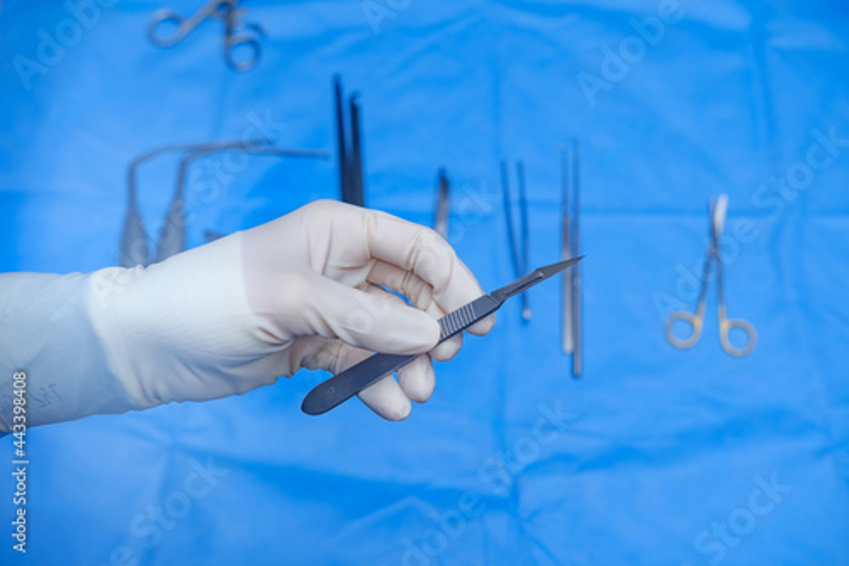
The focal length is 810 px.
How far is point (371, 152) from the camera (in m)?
0.60
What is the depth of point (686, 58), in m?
0.62
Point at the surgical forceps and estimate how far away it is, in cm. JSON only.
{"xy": [571, 250], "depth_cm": 56.8}
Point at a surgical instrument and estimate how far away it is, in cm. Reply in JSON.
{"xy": [396, 362], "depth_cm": 44.8}
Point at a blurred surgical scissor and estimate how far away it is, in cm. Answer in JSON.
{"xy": [720, 294], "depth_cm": 54.8}
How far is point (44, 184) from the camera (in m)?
0.59
